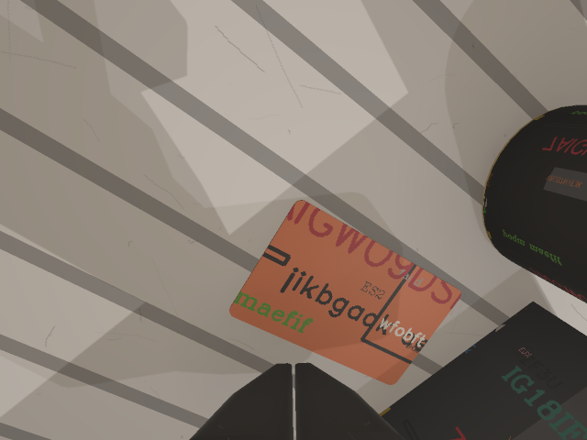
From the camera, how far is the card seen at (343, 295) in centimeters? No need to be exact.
15 cm
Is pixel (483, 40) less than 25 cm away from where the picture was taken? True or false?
true
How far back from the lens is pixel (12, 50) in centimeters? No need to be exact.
11 cm
